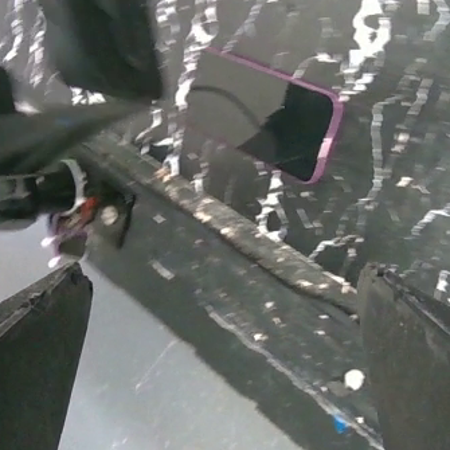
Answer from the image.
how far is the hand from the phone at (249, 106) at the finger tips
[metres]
Approximately 0.303 m.

